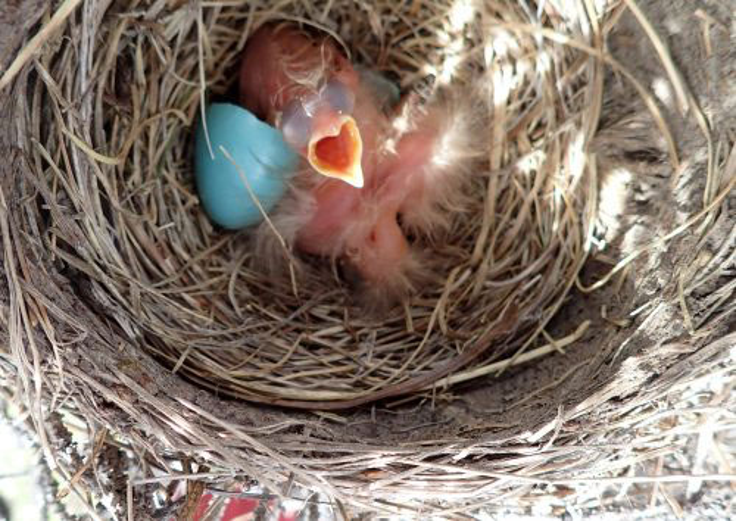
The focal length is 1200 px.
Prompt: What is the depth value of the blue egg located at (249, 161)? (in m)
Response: 0.202 metres

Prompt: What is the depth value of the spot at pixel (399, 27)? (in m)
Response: 0.220 metres

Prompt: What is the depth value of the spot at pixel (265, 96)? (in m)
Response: 0.208 metres

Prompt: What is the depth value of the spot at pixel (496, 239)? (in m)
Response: 0.214 metres

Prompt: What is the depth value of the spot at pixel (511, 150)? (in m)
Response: 0.215 metres

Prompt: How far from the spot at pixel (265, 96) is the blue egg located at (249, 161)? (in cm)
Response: 1.3 centimetres

